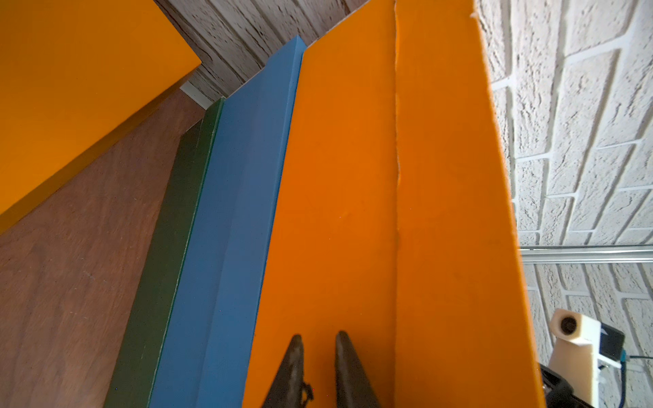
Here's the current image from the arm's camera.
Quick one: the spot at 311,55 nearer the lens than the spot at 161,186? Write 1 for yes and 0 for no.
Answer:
1
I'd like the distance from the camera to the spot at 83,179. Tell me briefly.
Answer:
It's 25.0 centimeters away.
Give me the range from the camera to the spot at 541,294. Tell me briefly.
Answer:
Its depth is about 63.7 centimeters.
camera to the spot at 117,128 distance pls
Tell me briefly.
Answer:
I'd estimate 19.2 centimeters.
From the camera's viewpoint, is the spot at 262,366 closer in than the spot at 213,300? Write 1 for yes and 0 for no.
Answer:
1
